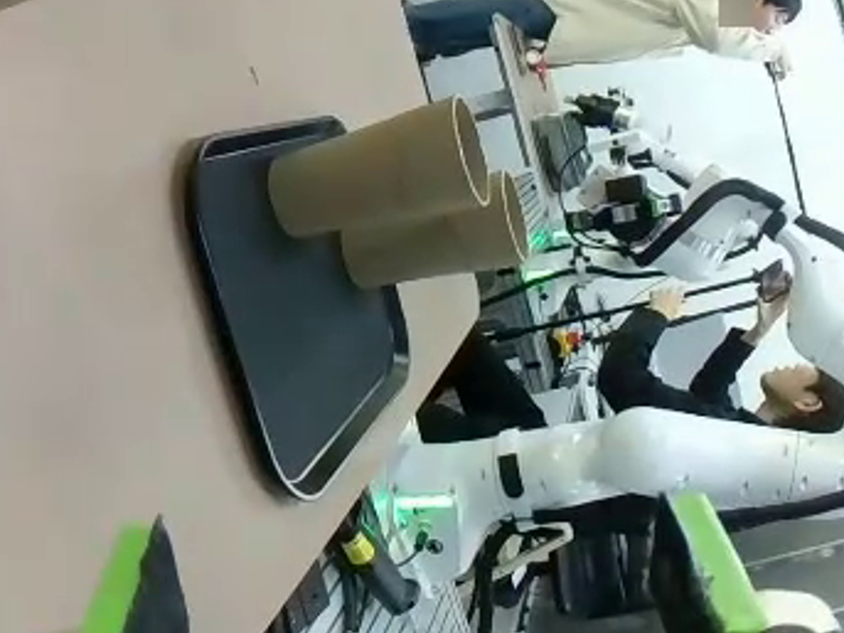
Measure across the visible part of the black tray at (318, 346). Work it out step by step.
Physical size ~ 26.1 cm
Opposite edges: (247, 130), (350, 449)
Size in pixels = sqrt((350 - 247)**2 + (449 - 130)**2) = 335 px
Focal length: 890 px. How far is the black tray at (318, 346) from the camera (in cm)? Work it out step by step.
Distance = focal length * physical size / size in pixels = 890 * 26.1 / 335 = 69.3 cm
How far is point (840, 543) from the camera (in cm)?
364.9
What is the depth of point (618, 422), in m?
1.046
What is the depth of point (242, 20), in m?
0.715
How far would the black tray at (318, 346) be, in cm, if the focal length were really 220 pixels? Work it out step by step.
Distance = focal length * physical size / size in pixels = 220 * 26.1 / 335 = 17.1 cm
